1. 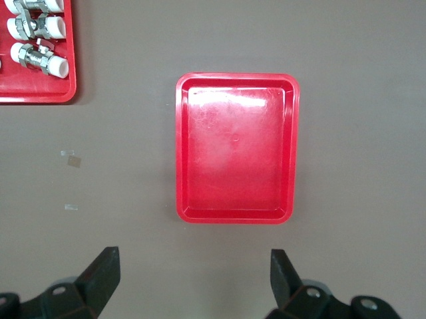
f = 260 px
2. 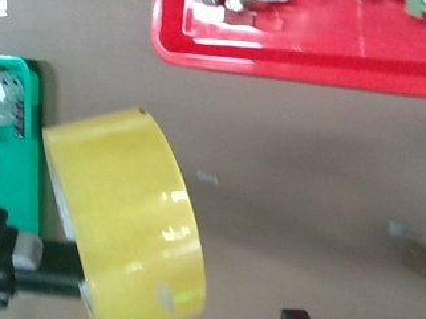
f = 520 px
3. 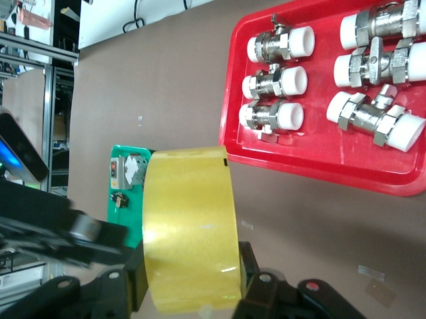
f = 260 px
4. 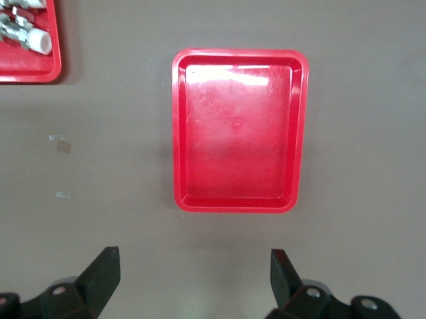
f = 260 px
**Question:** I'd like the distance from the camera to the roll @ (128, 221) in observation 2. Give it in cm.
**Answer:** About 27.3 cm from the camera.

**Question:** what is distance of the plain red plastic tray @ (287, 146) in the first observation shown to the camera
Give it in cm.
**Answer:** Estimated at 57.9 cm.

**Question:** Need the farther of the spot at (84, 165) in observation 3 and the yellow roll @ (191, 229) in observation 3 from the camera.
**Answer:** The spot at (84, 165) in observation 3 lies farther out.

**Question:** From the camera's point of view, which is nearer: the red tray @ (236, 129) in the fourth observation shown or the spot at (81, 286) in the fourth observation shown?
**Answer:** That's the spot at (81, 286) in the fourth observation shown.

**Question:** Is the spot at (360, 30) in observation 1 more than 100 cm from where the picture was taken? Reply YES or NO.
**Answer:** NO

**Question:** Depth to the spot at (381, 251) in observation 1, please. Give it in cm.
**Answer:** 62.7 cm or so.

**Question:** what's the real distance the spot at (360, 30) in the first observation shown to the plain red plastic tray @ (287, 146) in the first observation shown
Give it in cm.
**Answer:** Roughly 29.7 cm in a straight line.

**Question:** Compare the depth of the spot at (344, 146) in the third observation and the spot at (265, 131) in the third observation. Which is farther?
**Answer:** Farther: the spot at (265, 131) in the third observation

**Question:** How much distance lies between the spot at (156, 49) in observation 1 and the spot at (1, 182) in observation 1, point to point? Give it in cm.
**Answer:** About 48.5 cm apart.

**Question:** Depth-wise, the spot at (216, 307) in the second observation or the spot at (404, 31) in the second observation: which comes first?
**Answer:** The spot at (404, 31) in the second observation, by the look of it.

